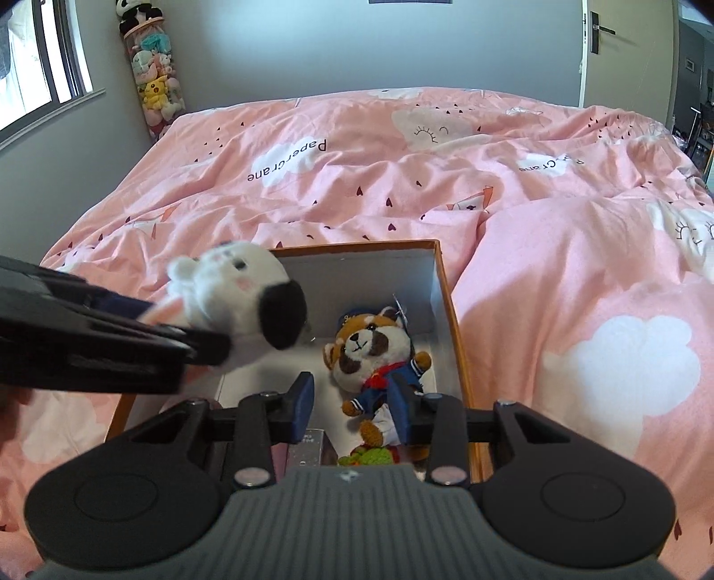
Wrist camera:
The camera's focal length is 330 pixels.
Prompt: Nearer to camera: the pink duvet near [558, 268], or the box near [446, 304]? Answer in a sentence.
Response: Between the box near [446, 304] and the pink duvet near [558, 268], the nearer to the camera turns out to be the box.

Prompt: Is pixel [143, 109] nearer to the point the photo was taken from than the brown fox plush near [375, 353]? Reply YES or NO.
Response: NO

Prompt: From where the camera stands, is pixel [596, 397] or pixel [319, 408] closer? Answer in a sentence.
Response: Weighing pixel [596, 397] against pixel [319, 408] for camera distance, the nearer is pixel [596, 397].

